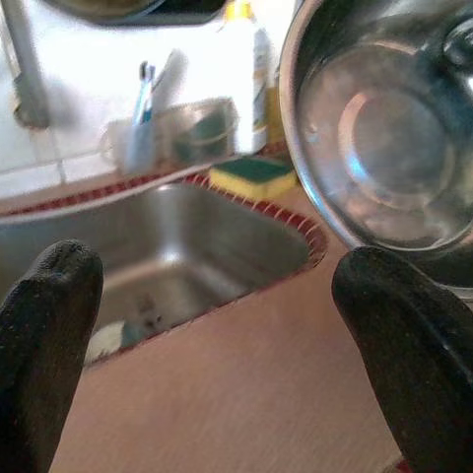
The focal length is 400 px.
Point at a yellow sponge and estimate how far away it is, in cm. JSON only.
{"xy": [256, 179], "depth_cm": 48.6}
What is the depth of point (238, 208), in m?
0.50
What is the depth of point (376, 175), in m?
0.18
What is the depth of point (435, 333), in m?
0.07
